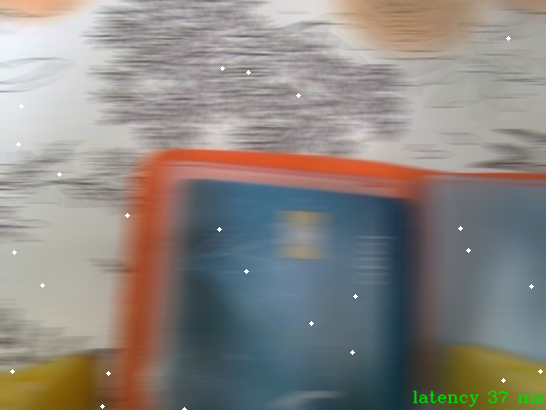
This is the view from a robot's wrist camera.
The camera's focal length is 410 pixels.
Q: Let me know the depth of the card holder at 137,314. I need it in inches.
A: 3.2
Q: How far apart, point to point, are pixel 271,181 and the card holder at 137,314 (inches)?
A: 1.6
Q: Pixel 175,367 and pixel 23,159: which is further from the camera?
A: pixel 23,159
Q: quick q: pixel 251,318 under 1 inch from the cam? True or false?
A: False.
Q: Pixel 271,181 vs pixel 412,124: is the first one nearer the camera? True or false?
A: True.
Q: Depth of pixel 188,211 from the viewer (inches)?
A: 3.3
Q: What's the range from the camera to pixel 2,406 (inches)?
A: 2.6
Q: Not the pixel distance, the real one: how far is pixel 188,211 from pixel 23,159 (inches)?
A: 2.1
